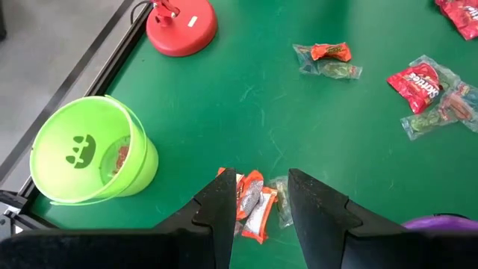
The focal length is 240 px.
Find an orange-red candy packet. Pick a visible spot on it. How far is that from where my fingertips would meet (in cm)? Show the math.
Where the fingertips would meet: pixel (263, 179), depth ≈ 11.0 cm
Orange-red candy packet: pixel (323, 51), depth ≈ 43.4 cm
Ahead = object depth - fingertip depth = 43.4 - 11.0 = 32.4 cm
Right of the fingertips ≈ 13.7 cm
Down from the fingertips ≈ -17.3 cm
Straight-line distance = √(ahead² + right² + down²) = √(32.4² + 13.7² + (-17.3)²) = 39.2 cm
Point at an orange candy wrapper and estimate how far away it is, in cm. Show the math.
Location: (255, 227)
Opposite edges: (253, 238), (269, 188)
Span in pixels = √((269 - 253)² + (238 - 188)²) = 52 px
True span ≈ 7.8 cm
Distance = focal length × true span / span in pixels = 240 × 7.8 / 52 = 36.0 cm
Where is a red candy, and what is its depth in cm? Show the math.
Location: (415, 82)
Opposite edges: (406, 69), (432, 100)
Span in pixels = √((432 - 406)² + (100 - 69)²) = 40 px
True span ≈ 6.8 cm
Distance = focal length × true span / span in pixels = 240 × 6.8 / 40 = 40.8 cm
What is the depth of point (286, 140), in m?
0.411
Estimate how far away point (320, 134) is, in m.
0.407
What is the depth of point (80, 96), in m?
1.521
